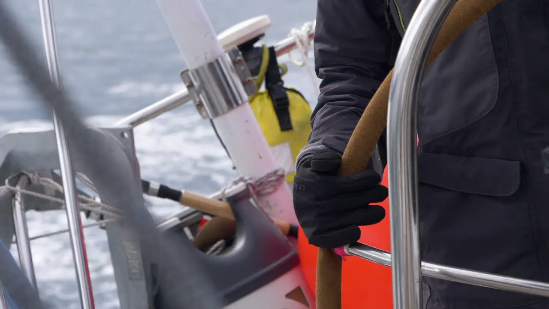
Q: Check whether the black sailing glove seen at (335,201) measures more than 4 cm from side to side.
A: Yes.
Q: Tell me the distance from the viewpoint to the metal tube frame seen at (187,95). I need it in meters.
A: I'd say 2.114 m.
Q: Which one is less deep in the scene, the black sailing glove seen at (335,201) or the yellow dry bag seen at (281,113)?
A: The black sailing glove, by the look of it.
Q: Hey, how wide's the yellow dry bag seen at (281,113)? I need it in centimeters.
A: It's about 11.0 cm across.
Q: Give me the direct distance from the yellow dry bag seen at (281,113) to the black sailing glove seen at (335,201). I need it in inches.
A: They're about 40.2 in apart.
